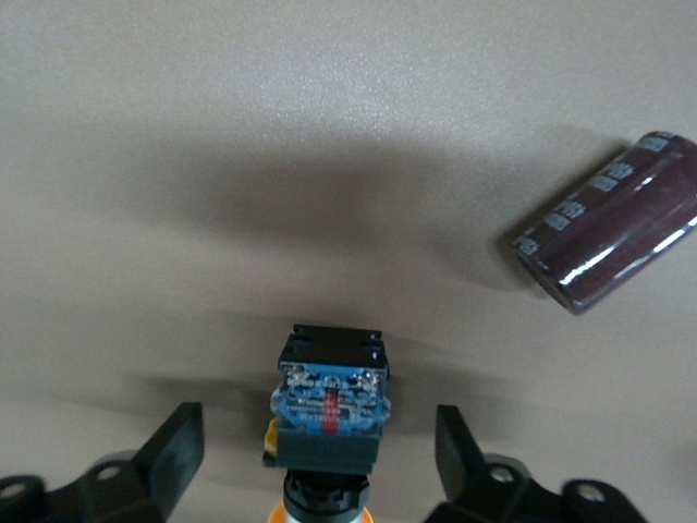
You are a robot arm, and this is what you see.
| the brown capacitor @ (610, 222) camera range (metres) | 0.116 |
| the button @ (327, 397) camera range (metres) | 0.129 |
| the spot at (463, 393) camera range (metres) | 0.158 |
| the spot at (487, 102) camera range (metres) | 0.131 |
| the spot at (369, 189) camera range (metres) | 0.138 |
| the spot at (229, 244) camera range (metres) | 0.144 |
